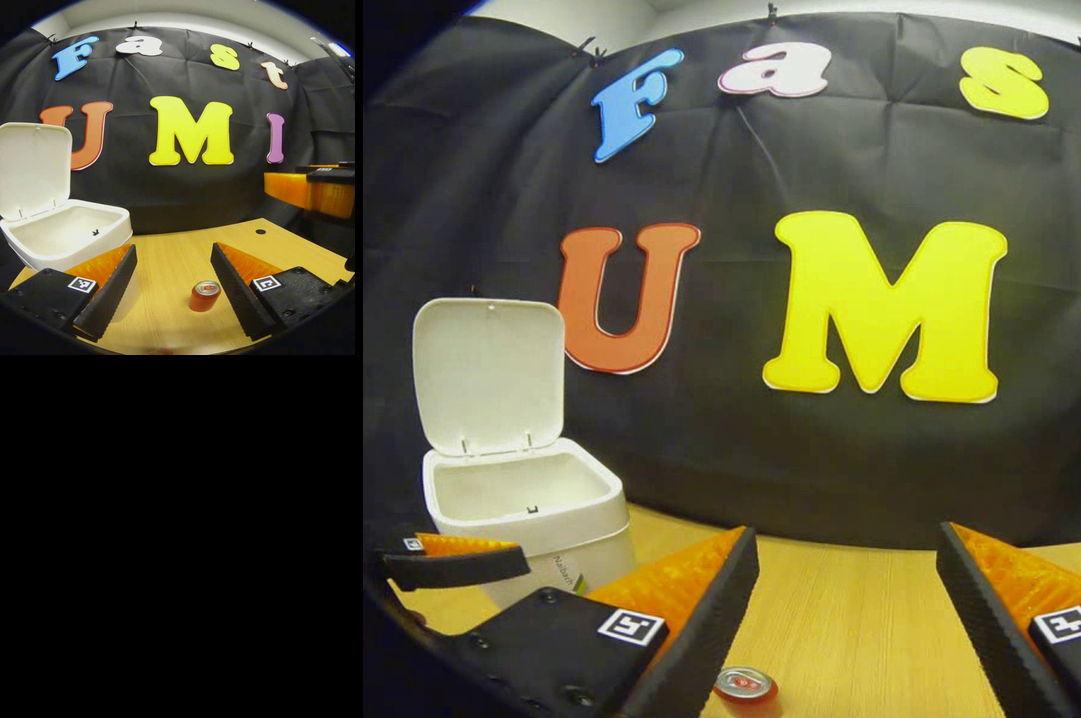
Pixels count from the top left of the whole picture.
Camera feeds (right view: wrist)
### Of the surface at (719,355) and the surface at (953,393), which has the smaller depth?
a. the surface at (953,393)
b. the surface at (719,355)
a.

### Less than 110 centimeters from the camera: is that where the surface at (885,367) is?
a. Yes
b. No
a.

### In this image, which is closer: the surface at (1065,612) or the surface at (715,375)?
a. the surface at (715,375)
b. the surface at (1065,612)
b.

### In this photo, does the surface at (603,451) lie less than 100 centimeters from the point the shot was taken from?
a. No
b. Yes
b.

### Tell me the distance from the viewpoint to the surface at (777,261).
a. 60.3 centimeters
b. 118.8 centimeters
c. 30.6 centimeters
d. 15.5 centimeters
a.

